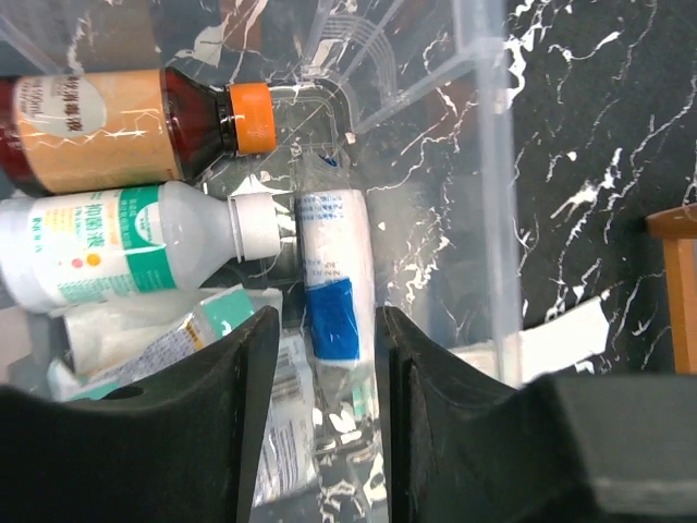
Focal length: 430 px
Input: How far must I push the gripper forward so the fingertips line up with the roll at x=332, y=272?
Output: Approximately 0.037 m
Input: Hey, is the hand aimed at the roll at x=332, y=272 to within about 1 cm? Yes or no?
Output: No
